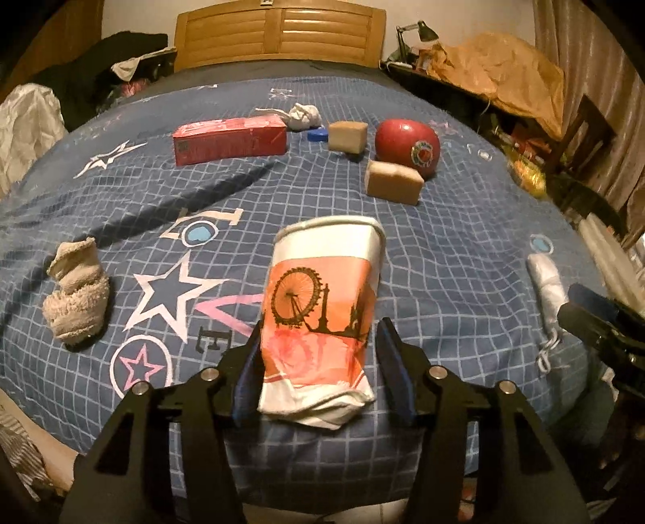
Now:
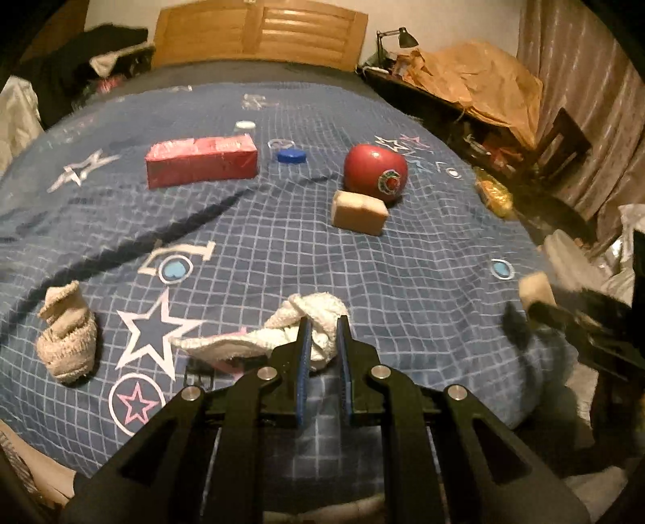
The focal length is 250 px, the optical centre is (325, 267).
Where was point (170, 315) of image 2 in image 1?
[189, 275]
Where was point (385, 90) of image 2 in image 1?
[411, 84]
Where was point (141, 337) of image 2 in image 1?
[154, 296]
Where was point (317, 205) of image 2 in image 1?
[349, 177]
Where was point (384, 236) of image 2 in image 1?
[421, 206]
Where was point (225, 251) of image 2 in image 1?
[253, 217]
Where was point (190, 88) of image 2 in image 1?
[215, 85]
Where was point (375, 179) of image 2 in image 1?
[408, 150]
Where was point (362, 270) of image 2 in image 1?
[400, 234]
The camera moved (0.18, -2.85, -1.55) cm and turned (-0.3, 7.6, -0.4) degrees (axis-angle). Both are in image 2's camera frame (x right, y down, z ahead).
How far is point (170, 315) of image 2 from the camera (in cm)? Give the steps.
In image 1: (189, 275)
Lens distortion: too large to triangulate
Depth by eye ~ 14.2 cm
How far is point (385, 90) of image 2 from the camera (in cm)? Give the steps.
In image 1: (411, 84)
Lens distortion: too large to triangulate
Depth by eye ~ 109.5 cm
